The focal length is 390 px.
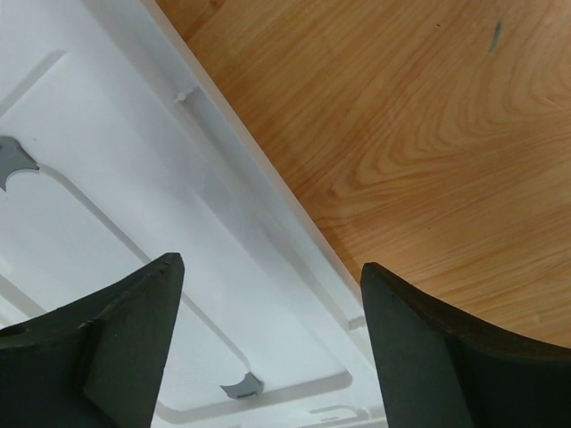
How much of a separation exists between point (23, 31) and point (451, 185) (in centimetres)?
17.0

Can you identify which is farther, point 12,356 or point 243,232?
point 243,232

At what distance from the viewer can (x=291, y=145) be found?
5.95 inches

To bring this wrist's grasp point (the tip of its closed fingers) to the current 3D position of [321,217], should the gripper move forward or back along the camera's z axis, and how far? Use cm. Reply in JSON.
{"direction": "forward", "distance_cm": 1.8}

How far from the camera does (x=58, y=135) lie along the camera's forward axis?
0.161 meters

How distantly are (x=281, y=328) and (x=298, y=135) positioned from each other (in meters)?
0.110

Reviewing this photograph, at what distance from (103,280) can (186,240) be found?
6.2cm

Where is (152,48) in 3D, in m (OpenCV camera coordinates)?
(-0.047, -0.059, 0.135)

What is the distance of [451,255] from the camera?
16.9 cm

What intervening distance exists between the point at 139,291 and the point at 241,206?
0.073 meters

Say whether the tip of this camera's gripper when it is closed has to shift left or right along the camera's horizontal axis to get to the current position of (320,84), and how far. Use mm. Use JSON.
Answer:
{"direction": "right", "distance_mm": 18}

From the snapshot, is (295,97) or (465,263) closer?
(295,97)

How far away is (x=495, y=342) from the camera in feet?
0.245

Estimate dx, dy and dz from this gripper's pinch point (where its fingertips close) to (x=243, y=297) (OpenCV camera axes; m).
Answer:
(-0.016, 0.023, 0.051)

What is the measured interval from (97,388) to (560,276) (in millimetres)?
181

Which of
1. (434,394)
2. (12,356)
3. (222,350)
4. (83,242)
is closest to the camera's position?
(12,356)

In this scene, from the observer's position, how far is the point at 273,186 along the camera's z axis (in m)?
0.158

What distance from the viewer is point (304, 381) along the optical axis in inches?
9.12

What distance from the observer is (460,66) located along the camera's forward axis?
0.417 ft

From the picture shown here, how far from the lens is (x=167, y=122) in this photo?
15.1cm

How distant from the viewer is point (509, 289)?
0.574 ft

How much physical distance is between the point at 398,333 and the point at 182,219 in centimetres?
11.0

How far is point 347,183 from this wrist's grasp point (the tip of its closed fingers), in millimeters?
45

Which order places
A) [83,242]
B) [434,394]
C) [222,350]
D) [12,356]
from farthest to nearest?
[222,350] → [83,242] → [434,394] → [12,356]

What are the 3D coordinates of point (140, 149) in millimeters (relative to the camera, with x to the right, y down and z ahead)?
(-61, -27, 159)

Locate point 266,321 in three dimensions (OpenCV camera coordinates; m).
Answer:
(-0.011, 0.058, 0.207)
